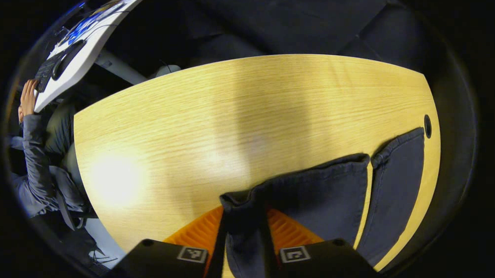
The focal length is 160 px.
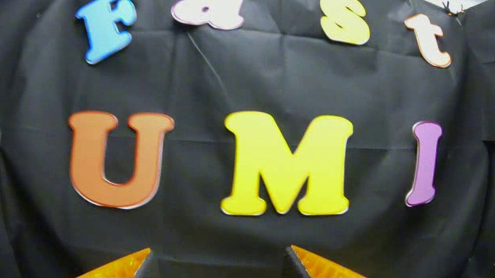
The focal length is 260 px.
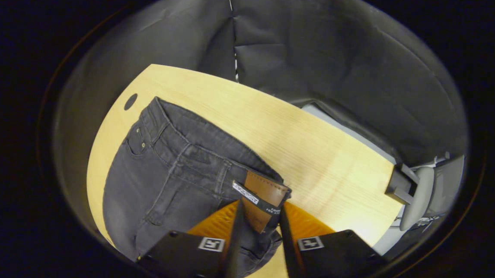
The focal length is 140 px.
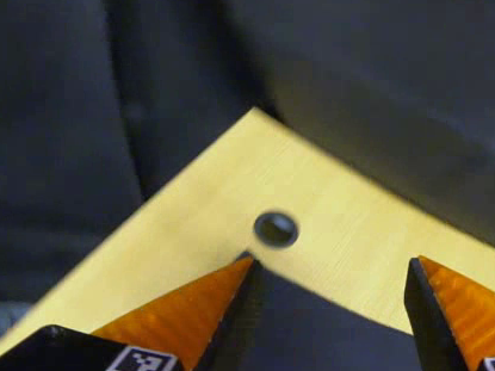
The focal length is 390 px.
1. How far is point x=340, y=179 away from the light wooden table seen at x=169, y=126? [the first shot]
18.0 cm
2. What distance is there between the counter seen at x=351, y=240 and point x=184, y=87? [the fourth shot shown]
33.9 cm
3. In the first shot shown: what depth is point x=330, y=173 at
13.8 cm
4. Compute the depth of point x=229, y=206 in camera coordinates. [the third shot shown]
12.0 cm
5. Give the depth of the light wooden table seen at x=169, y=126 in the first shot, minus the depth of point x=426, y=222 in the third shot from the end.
-48.1 cm
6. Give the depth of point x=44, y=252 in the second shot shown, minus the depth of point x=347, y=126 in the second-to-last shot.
-45.5 cm
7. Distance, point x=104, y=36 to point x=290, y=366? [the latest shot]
54.6 cm
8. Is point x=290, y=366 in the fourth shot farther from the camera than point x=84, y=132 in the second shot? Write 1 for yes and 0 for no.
0
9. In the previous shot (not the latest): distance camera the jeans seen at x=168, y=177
16.6 cm
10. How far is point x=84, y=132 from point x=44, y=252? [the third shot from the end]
46.4 cm
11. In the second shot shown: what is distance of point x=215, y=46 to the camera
67.7 cm
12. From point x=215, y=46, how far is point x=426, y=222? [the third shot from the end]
88.0 cm
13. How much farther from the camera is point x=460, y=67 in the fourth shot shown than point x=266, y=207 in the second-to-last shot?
16.3 cm
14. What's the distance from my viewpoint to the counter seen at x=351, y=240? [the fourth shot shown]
46.1 cm
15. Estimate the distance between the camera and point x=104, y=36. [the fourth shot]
51.2 cm
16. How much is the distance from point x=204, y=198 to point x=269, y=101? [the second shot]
33.3 cm
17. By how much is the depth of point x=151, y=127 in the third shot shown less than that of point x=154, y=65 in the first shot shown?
55.2 cm
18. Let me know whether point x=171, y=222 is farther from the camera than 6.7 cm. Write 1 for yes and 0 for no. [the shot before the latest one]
1
